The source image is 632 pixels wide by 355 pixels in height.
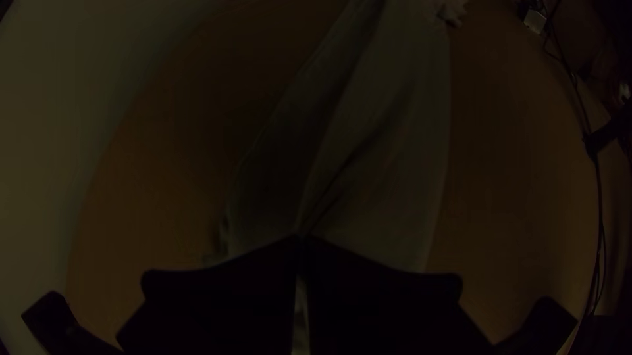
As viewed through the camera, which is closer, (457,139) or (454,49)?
(457,139)

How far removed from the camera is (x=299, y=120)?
0.596 ft

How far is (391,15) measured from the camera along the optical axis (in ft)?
0.708

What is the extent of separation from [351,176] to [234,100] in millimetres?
169

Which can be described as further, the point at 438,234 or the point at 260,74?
the point at 260,74

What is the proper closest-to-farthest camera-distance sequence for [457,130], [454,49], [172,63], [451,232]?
[451,232]
[457,130]
[454,49]
[172,63]

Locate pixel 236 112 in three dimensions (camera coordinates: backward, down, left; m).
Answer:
(-0.235, -0.074, 0.071)

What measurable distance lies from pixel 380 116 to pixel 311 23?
0.206 metres

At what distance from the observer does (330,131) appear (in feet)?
0.555

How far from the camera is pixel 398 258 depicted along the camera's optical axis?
14.4 centimetres

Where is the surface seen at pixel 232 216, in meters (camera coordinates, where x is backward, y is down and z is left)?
(-0.193, 0.032, 0.061)

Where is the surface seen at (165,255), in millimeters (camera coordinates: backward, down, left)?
(-196, 78, 141)

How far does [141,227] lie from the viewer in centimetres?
21.4

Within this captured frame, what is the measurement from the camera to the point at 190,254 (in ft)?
0.624

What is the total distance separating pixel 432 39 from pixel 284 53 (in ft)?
0.615

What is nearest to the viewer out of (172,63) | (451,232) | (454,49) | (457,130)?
(451,232)

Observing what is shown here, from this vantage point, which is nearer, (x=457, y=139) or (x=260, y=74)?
(x=457, y=139)

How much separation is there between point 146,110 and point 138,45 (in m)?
0.131

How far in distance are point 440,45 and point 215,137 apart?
287 mm

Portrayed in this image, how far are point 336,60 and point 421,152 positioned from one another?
4.83 inches

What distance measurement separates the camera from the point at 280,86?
235 millimetres

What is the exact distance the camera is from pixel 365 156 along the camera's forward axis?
0.159 m

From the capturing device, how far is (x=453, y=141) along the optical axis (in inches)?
6.88
